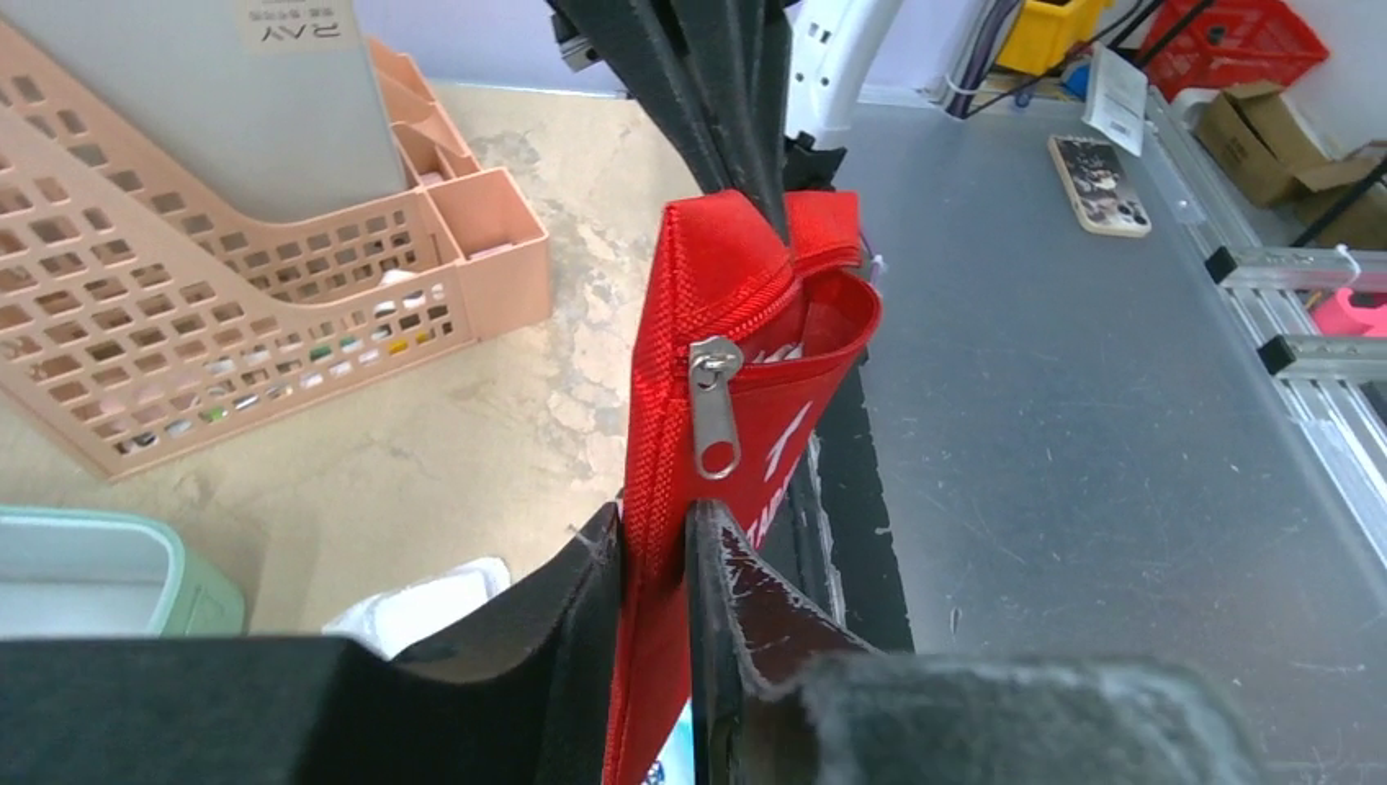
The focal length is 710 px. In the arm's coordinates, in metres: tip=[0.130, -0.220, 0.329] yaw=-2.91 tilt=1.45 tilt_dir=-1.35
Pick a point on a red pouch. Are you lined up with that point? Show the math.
Red pouch: pixel (753, 301)
Where the gripper would land if lowered vertically: (667, 518)
Gap right in the picture ≈ 0.013 m
Gap up in the picture ≈ 0.026 m
Picture right, in the arm's axes = (cos(yaw), sin(yaw)) = (cos(-2.91), sin(-2.91)) = (-0.973, -0.230)
Picture up, in the arm's axes = (-sin(yaw), cos(yaw)) = (0.230, -0.973)
Move = gap right × picture right + gap up × picture up = 0.013 × (-0.973, -0.230) + 0.026 × (0.230, -0.973) = (-0.007, -0.028) m
New position = tip + move = (0.130, -0.220) + (-0.007, -0.028) = (0.123, -0.248) m
Distance to move = √((-0.007)² + (-0.028)²) = 0.029 m
Lined up (within 0.02 m)? 0.029 ≥ 0.02, so no
